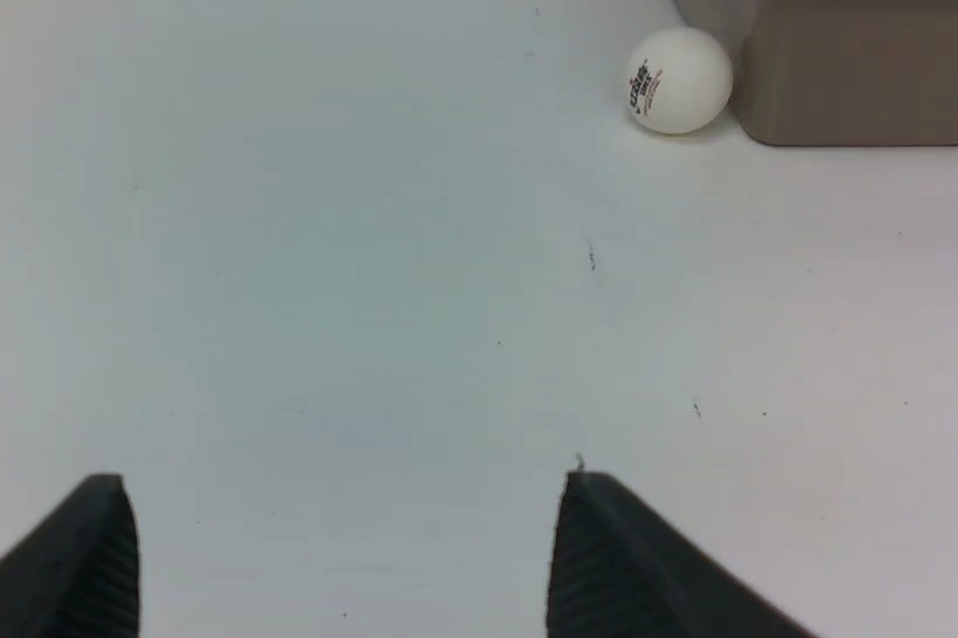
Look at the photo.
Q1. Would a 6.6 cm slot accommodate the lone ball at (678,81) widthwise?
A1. yep

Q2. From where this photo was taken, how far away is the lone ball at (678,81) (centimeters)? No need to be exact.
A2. Approximately 39 cm.

